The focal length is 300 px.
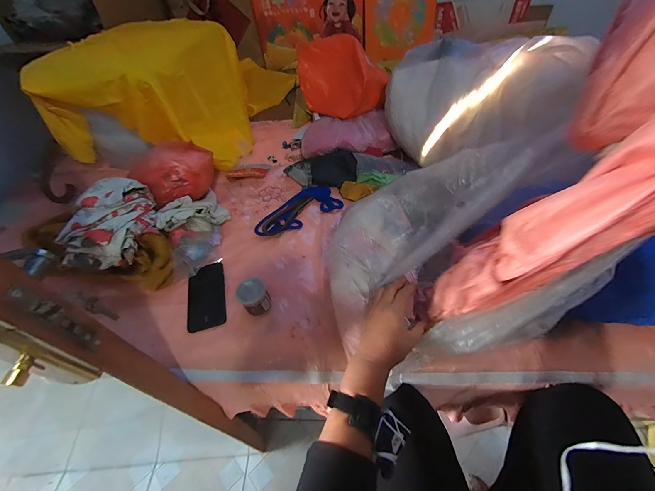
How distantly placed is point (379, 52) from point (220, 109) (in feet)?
2.888

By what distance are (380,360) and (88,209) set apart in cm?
64.0

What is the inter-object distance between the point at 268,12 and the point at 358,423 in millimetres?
1495

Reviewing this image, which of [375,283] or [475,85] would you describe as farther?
[475,85]

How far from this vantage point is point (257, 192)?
0.827 m

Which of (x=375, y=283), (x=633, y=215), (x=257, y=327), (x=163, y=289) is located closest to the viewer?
(x=633, y=215)

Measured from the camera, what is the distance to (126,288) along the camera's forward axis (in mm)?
666

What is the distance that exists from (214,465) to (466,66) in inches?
50.63

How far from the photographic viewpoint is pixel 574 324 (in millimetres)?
520

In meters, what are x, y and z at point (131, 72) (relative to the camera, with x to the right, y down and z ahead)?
(-0.459, -0.406, 0.701)

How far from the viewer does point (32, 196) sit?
88.6 centimetres

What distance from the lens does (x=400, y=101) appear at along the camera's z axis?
730mm

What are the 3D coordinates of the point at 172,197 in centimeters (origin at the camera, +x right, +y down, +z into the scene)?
(-34.5, -10.7, 66.8)

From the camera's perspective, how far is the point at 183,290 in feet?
2.087

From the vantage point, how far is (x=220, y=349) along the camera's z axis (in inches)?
21.85

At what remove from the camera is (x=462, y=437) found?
34.95 inches

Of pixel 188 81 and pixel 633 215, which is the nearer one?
pixel 633 215

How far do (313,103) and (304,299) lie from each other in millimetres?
690

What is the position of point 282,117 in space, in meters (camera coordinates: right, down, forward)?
(-0.161, -0.462, 1.083)

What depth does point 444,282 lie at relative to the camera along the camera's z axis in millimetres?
424

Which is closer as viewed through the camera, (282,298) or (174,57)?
(282,298)

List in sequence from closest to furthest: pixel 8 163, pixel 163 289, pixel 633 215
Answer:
pixel 633 215
pixel 163 289
pixel 8 163

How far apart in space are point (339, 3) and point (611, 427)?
151.0 cm
